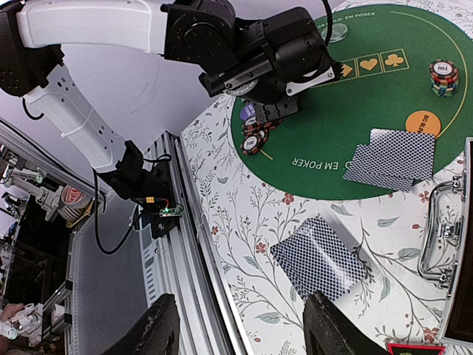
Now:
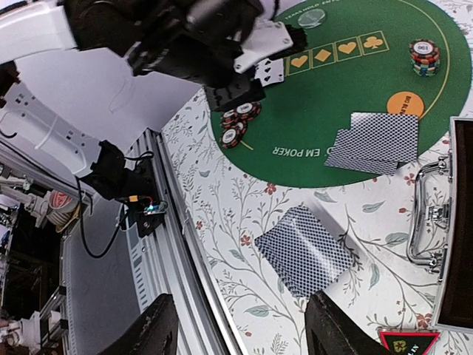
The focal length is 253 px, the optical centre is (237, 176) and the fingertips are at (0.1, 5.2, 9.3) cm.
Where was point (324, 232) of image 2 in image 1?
[339, 244]
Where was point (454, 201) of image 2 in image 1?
[466, 220]
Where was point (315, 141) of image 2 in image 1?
[334, 155]
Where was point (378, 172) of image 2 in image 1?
[394, 188]
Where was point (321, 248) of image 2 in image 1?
[336, 259]
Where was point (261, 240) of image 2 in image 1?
[277, 248]
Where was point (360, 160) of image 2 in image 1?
[377, 175]
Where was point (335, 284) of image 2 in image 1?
[347, 295]
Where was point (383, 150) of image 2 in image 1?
[399, 167]
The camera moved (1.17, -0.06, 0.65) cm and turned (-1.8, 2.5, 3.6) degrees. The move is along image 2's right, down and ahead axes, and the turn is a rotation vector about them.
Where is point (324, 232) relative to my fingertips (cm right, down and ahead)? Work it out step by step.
Match in image 1: (339, 244)
Lens distortion: too large to triangulate
Estimated depth ≈ 24.3 cm
Right of the camera ≈ 8.8 cm
Down from the camera ≈ 5.7 cm
Offset = (right, down, depth) - fingertips = (8.8, 5.7, 24.3) - (0.1, 5.2, 9.3) = (8.7, 0.5, 15.0) cm
Between the fingers? no
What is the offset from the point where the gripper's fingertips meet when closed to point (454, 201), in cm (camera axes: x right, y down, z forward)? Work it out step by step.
Match in image 1: (466, 220)
Lens distortion: too large to triangulate
Estimated depth ≈ 16.5 cm
Right of the camera ≈ 19.2 cm
Down from the camera ≈ 2.2 cm
Offset = (right, down, depth) - fingertips = (19.2, 2.2, 16.5) - (0.1, 5.2, 9.3) = (19.1, -3.0, 7.2) cm
Between the fingers? no
